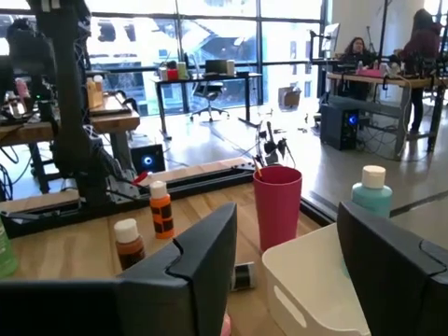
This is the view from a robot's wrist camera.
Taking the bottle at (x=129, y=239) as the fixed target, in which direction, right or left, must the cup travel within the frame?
Left

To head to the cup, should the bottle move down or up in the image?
Up

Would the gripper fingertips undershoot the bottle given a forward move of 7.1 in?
Yes

